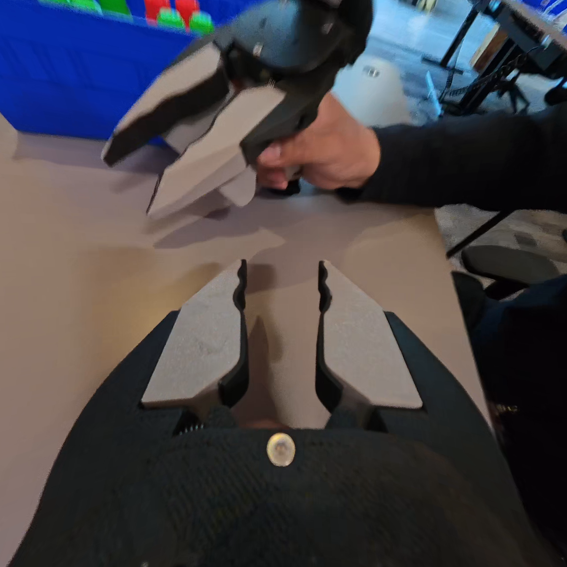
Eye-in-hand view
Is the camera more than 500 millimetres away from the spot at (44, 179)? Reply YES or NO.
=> NO
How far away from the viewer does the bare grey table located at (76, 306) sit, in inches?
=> 6.8
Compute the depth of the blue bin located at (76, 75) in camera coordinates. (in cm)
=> 19.9
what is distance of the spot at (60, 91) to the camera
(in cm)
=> 20.9
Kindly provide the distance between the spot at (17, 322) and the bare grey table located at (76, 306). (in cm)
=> 3.3
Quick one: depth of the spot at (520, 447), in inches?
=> 11.4
